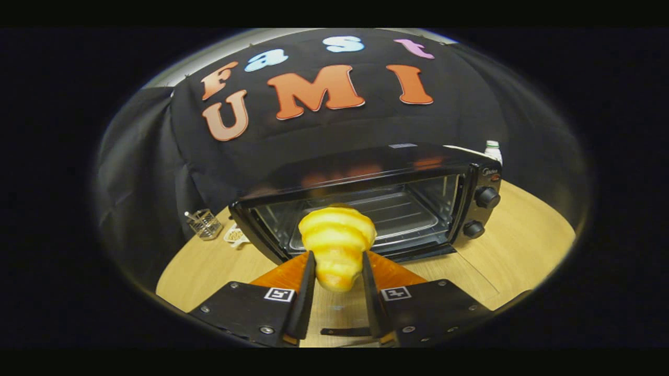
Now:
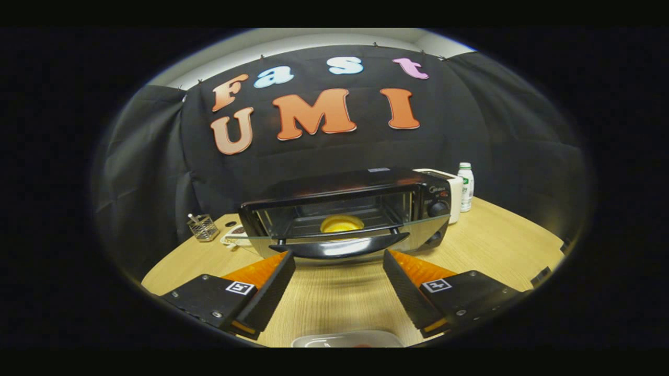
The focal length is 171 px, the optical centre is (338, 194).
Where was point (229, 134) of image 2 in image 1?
[223, 119]
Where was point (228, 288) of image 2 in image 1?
on the gripper
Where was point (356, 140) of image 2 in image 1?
[366, 115]
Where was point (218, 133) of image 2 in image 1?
[211, 120]
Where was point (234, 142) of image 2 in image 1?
[230, 127]
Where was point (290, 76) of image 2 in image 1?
[284, 57]
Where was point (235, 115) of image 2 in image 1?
[227, 99]
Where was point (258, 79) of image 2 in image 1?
[249, 63]
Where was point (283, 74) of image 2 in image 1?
[276, 56]
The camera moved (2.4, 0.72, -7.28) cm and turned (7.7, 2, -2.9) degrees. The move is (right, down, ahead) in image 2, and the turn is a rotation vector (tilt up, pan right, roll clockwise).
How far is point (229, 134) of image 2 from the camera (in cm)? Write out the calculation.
Match in image 1: (223, 119)
Lens distortion: too large to triangulate
Estimated depth ~ 75.9 cm
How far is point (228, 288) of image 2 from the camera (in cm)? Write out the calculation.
Match in image 1: it moves with the camera, so can't triangulate
Estimated depth ~ 6.6 cm
